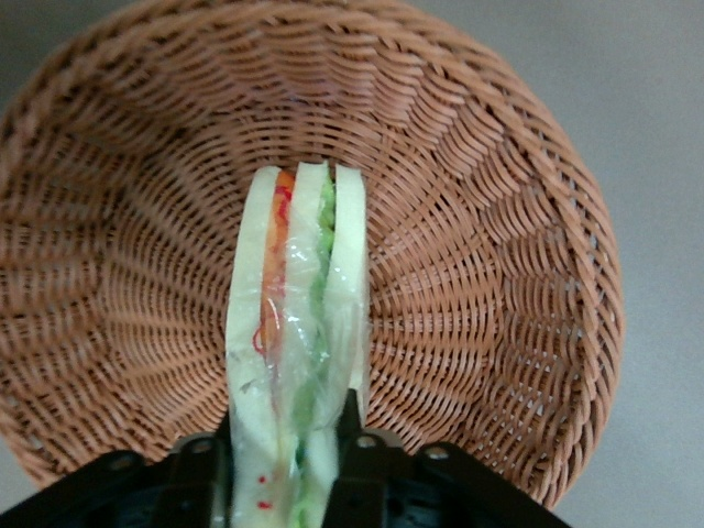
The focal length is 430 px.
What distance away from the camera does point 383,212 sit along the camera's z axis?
210 millimetres

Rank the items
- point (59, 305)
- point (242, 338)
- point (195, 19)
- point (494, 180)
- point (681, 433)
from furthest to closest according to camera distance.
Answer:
point (681, 433) → point (59, 305) → point (494, 180) → point (195, 19) → point (242, 338)

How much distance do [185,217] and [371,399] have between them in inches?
5.38

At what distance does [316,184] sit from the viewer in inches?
6.31

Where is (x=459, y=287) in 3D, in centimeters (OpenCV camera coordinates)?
(5.2, 0.9, 21.5)

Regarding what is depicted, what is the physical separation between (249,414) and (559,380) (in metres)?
0.138

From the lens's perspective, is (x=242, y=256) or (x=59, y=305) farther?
(x=59, y=305)

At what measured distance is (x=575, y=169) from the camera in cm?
16.2

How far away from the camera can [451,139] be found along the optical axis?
0.186 meters

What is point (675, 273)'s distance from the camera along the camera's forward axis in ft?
0.729

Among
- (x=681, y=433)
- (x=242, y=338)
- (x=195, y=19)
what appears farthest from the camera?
(x=681, y=433)

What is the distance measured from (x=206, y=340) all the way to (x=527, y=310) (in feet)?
0.544

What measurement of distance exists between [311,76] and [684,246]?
0.673ft

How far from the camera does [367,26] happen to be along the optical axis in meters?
0.154

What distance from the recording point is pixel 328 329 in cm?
14.1

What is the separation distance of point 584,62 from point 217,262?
20.6 centimetres

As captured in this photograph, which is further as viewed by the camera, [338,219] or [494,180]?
[494,180]

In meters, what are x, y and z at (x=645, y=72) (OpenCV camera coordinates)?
(0.138, -0.094, 0.202)

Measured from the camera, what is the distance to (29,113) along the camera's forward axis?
6.70 inches

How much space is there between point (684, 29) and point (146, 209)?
0.271 m

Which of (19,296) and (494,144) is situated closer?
(494,144)

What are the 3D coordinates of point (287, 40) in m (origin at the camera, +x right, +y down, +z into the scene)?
(-0.027, -0.090, 0.167)

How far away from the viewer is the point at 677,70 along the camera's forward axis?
0.201 m
